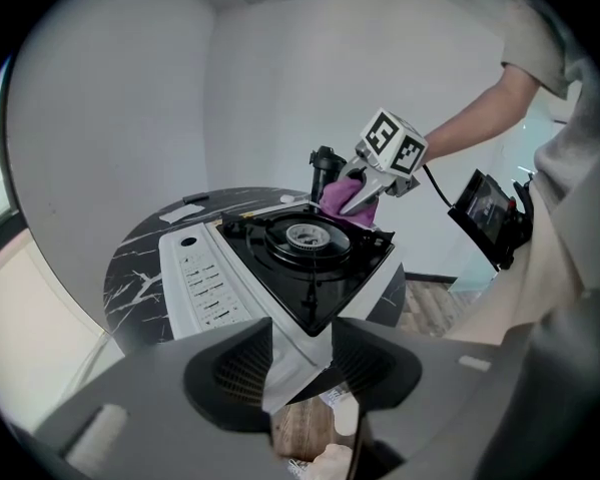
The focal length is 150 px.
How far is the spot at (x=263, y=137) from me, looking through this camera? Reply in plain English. Estimated at 82.9 cm.
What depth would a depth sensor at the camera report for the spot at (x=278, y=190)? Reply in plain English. Approximately 71.2 cm.
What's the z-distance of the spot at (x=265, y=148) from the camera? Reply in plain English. 86.6 cm or so.
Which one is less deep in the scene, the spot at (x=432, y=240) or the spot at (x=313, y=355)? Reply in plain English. The spot at (x=313, y=355) is in front.
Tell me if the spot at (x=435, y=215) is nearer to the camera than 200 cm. yes
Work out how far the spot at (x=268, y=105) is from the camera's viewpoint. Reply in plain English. The depth is 72.1 cm.
